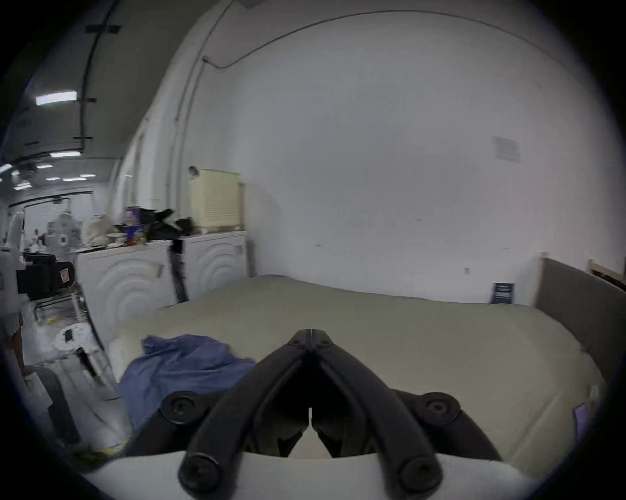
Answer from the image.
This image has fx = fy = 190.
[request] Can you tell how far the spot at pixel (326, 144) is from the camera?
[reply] 115.0 centimeters
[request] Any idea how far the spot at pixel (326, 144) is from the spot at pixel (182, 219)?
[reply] 122.8 centimeters
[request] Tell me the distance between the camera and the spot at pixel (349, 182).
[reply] 112.3 centimeters
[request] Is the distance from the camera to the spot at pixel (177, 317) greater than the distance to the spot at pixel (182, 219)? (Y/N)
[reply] N
